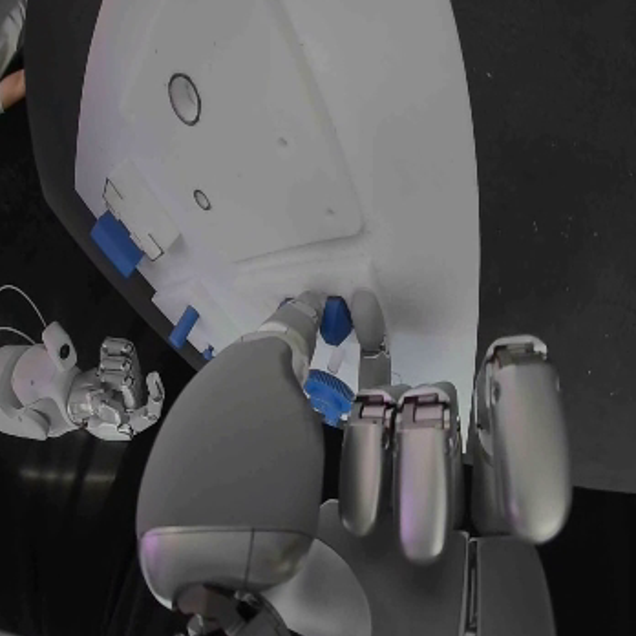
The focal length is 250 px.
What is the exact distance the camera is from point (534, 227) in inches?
3.03

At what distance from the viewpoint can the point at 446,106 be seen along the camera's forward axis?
6.7 centimetres

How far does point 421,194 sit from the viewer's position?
0.301ft

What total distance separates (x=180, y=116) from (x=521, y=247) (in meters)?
0.169

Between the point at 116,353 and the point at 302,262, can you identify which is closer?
the point at 302,262

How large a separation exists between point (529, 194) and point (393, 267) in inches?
2.68

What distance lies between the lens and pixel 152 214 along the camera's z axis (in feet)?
0.540

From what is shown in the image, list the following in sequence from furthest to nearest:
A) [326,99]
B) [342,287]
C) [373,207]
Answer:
[342,287] → [373,207] → [326,99]

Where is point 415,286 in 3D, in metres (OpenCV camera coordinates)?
(0.049, -0.014, 0.121)

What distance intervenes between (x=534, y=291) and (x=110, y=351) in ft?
1.492

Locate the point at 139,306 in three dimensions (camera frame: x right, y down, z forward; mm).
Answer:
(-360, -30, 434)

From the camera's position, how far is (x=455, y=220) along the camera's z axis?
9.1 centimetres

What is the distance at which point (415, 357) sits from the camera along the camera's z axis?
15.5 centimetres

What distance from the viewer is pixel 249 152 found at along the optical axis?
0.343 ft

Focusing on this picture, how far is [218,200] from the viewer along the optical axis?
0.132 metres

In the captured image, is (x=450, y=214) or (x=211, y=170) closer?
(x=450, y=214)

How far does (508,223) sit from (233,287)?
181mm

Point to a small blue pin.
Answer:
[331,362]
